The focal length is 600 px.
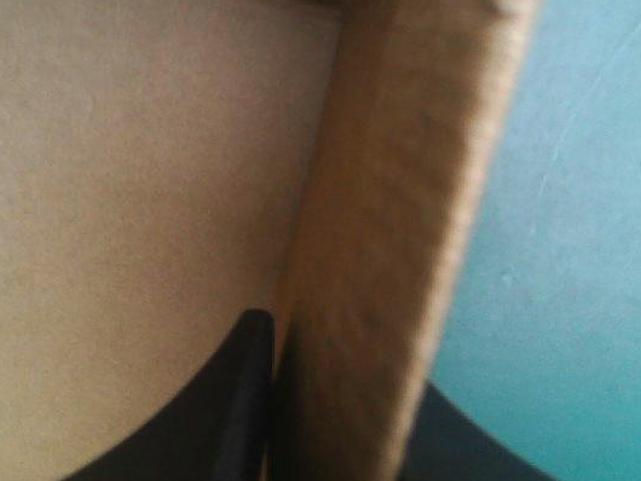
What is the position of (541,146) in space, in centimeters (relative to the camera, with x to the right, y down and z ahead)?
(6.1, -2.6, 16.6)

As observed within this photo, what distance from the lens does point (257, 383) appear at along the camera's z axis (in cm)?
9.5

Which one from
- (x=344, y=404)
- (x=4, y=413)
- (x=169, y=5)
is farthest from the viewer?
(x=4, y=413)

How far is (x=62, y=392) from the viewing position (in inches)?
7.17

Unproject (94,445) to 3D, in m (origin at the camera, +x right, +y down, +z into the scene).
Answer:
(-0.069, 0.063, 0.188)

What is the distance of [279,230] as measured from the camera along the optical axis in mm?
169

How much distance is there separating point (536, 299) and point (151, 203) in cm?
11.4

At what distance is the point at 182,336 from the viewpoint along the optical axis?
17.8cm

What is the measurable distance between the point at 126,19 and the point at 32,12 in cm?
2.5

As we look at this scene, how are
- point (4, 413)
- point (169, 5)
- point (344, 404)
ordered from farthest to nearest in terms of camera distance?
point (4, 413) → point (169, 5) → point (344, 404)

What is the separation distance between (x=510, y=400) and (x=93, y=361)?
12.5 centimetres

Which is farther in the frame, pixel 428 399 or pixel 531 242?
pixel 531 242

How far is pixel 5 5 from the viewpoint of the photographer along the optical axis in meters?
0.154

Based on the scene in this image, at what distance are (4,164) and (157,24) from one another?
5.8 centimetres

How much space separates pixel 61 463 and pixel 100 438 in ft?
0.051

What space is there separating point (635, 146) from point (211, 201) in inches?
4.65

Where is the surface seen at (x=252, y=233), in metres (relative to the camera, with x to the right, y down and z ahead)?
(-0.019, -0.002, 0.170)

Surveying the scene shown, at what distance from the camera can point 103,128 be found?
0.162 m

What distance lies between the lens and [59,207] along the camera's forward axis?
0.167 meters

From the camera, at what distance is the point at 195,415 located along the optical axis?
8.2cm

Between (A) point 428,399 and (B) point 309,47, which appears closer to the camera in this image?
(A) point 428,399

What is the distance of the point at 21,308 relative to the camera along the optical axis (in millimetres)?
174

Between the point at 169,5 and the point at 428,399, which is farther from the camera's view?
the point at 169,5
